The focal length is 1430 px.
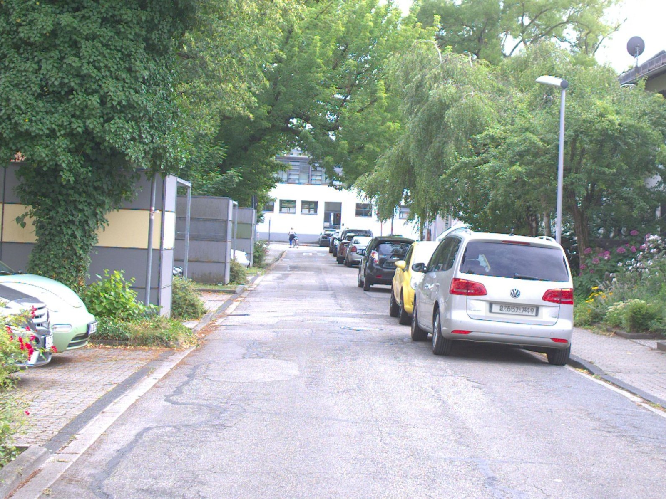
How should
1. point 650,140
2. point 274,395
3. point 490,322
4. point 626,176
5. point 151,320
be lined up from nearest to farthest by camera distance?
1. point 274,395
2. point 490,322
3. point 151,320
4. point 626,176
5. point 650,140

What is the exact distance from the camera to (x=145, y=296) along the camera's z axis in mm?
18420

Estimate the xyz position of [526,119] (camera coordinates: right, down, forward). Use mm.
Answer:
(4710, -3165, 34783)

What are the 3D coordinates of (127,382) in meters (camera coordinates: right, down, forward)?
(-2.04, 1.32, 14.15)

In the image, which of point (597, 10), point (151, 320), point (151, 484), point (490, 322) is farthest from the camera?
point (597, 10)

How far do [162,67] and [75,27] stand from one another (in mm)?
1303

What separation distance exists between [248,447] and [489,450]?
1750mm

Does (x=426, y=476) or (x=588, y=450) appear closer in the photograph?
(x=426, y=476)

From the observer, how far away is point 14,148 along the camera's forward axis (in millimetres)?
17929

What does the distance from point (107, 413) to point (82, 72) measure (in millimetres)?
7088

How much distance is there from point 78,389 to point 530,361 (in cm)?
727

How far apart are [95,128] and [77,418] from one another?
703 centimetres

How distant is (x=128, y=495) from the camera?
8243mm

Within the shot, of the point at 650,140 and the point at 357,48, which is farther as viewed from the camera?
the point at 357,48

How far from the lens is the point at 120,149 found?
17707mm

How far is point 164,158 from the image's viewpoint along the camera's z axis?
1845 centimetres

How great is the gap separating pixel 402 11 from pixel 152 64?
40.3m

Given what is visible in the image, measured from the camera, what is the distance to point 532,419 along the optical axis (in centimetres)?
1226

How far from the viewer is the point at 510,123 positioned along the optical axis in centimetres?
3427

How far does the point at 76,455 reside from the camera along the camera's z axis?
9.60m

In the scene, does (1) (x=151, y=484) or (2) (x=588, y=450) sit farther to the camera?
(2) (x=588, y=450)

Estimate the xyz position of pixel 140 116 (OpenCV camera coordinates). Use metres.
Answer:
(-2.41, -1.66, 17.88)

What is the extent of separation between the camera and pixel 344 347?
19.2 m
